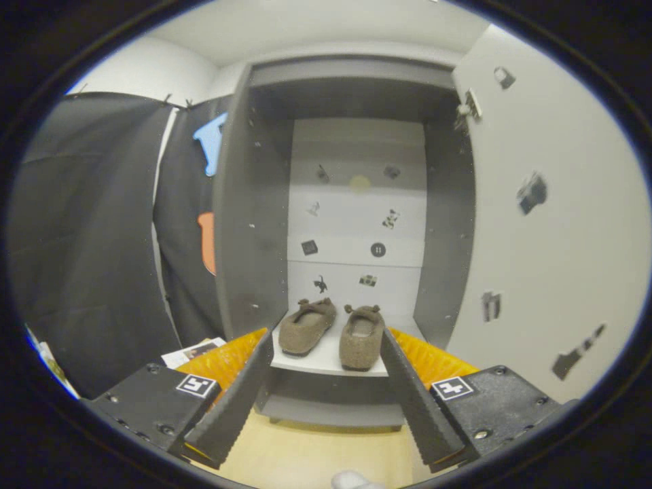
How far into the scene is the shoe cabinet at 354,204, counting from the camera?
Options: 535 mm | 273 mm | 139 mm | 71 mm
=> 535 mm
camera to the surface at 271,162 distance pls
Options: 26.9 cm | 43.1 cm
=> 43.1 cm
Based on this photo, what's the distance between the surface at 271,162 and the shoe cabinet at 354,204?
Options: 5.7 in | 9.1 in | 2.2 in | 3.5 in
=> 9.1 in
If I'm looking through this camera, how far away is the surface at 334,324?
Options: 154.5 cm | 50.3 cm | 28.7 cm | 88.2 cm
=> 50.3 cm
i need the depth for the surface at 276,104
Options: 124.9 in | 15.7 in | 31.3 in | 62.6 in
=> 15.7 in
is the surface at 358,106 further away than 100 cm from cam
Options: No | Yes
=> No
